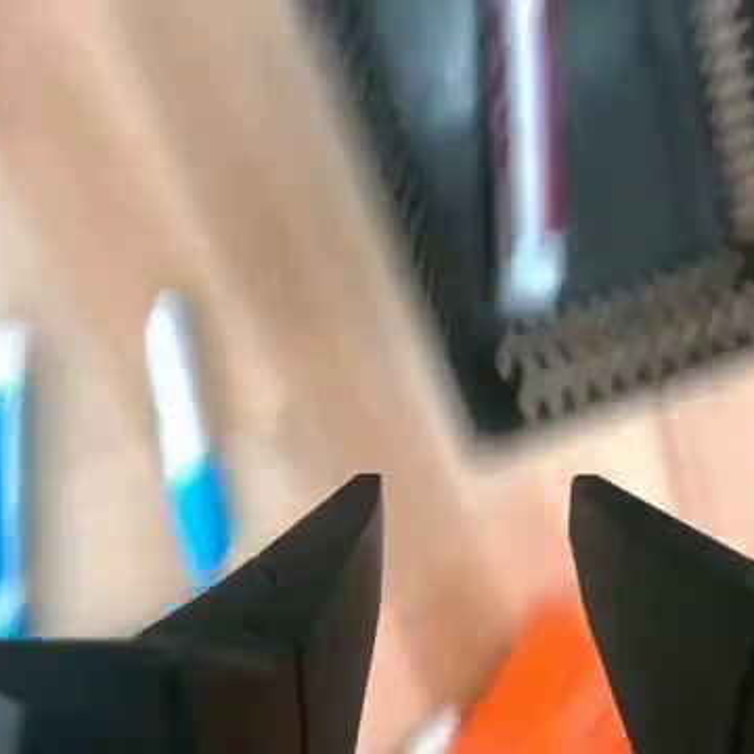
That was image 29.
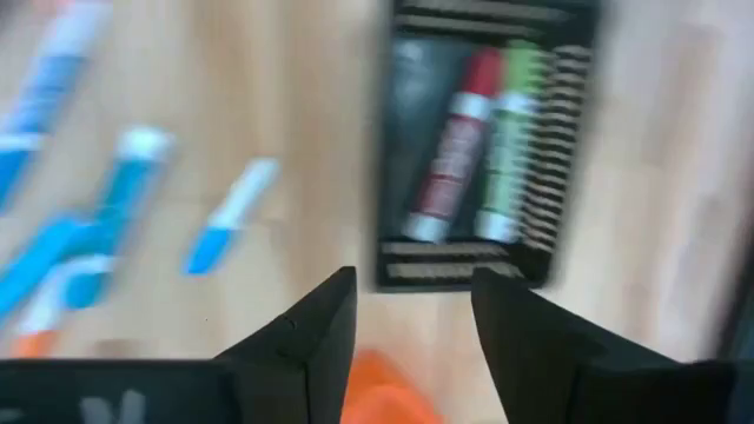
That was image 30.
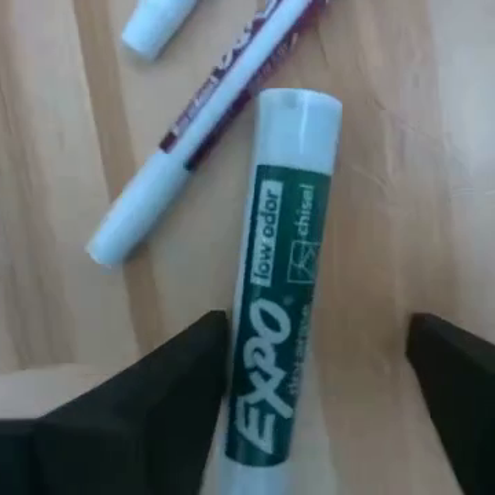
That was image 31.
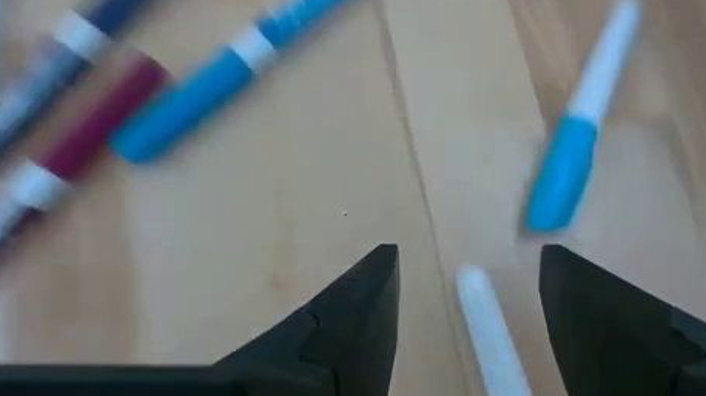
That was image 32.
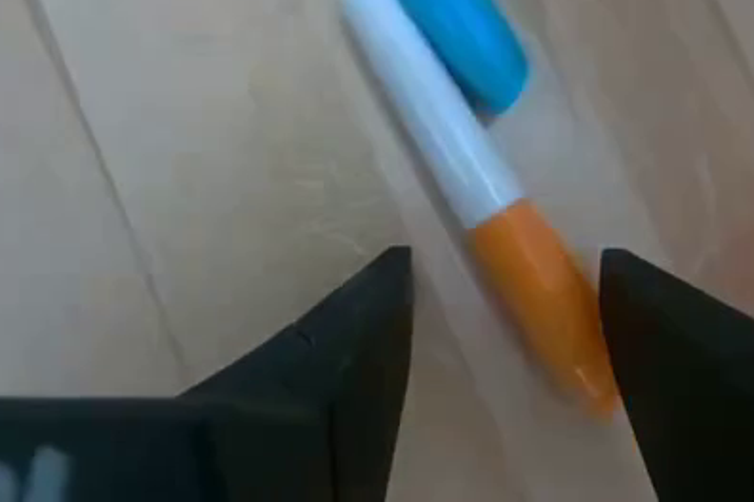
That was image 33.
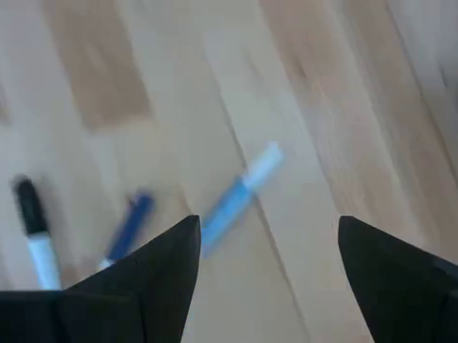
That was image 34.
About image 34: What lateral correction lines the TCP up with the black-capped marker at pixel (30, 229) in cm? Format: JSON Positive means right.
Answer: {"right_cm": -13.9}
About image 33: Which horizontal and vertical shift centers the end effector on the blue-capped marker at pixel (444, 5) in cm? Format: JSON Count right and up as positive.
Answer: {"right_cm": -1.1, "up_cm": 4.4}
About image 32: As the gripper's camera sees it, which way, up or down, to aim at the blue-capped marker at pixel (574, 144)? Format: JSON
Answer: {"estimate": "up"}
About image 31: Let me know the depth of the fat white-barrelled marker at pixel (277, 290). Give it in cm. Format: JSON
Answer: {"estimate_cm": 8.0}
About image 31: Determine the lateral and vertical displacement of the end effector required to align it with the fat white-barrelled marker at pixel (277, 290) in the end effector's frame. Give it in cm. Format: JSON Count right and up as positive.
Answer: {"right_cm": -1.1, "up_cm": 2.1}
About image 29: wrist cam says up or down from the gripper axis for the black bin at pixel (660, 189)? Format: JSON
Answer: {"estimate": "up"}
